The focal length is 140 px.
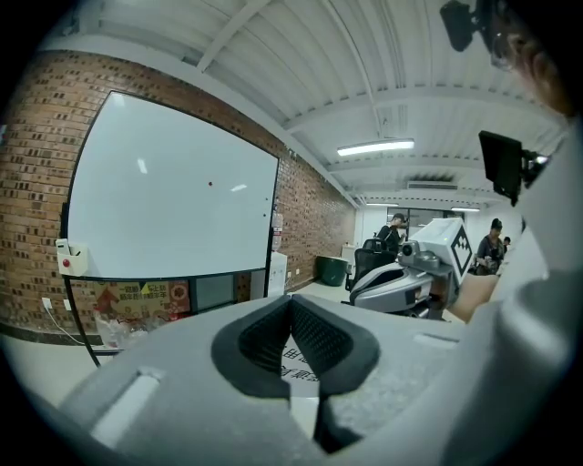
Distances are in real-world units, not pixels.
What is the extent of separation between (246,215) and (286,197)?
4.273 ft

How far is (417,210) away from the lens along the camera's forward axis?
407.7 cm

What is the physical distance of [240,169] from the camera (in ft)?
2.50

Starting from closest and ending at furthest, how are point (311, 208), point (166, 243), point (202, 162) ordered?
point (166, 243) → point (202, 162) → point (311, 208)

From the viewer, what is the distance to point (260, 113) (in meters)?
1.46

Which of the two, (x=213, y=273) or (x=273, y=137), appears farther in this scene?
(x=273, y=137)

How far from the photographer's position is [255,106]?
137.2 cm

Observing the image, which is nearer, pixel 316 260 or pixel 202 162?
pixel 202 162

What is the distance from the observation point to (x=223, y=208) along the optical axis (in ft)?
2.33

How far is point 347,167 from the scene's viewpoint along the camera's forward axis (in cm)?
294.8

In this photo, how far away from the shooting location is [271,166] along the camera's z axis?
945mm

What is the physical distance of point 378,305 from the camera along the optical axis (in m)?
0.13

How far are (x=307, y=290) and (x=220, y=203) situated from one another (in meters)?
2.32

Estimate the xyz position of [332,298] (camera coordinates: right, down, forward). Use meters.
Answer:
(0.728, 1.174, 2.230)

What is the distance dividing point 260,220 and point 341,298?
6.990ft

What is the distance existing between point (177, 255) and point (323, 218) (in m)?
2.95

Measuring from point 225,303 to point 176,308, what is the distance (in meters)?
0.41

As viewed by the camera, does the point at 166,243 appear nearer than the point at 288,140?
Yes

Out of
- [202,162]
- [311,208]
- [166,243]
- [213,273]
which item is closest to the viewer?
[166,243]

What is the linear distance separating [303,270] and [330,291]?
2.181ft

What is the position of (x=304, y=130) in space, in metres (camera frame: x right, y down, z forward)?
(0.225, -1.739, 2.043)

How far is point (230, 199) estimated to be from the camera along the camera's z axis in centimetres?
73.9

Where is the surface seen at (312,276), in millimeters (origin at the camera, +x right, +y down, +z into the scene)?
(472, 991, 2942)
